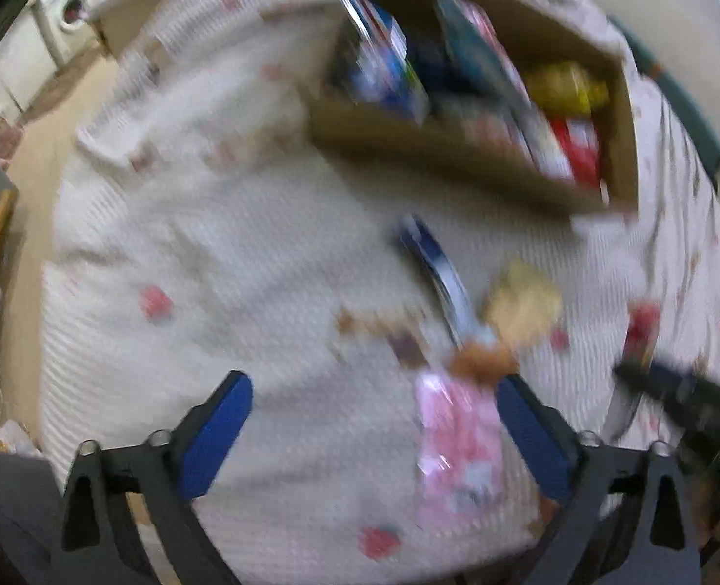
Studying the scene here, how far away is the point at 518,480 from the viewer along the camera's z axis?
162 millimetres

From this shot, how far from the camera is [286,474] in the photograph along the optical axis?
0.487 ft

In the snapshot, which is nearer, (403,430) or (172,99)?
(403,430)

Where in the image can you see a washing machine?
(64, 16)

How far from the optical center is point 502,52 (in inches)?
6.06

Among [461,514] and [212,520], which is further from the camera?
[461,514]

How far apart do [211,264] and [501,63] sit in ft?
0.797

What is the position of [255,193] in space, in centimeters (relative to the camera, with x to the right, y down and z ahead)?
(-7.4, -6.9, 19.5)

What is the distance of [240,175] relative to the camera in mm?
196

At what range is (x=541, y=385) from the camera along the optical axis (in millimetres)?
194

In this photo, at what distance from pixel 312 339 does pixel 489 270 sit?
0.137m

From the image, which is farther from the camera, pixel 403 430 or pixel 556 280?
pixel 556 280

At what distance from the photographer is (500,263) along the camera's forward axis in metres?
0.214

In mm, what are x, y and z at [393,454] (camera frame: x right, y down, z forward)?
(20, 100, 165)

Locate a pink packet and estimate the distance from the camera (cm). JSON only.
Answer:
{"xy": [457, 445], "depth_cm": 16.9}

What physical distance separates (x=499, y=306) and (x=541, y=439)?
141 millimetres

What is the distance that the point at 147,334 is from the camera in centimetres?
16.3

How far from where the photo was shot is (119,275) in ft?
0.546

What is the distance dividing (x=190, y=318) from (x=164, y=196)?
0.092m
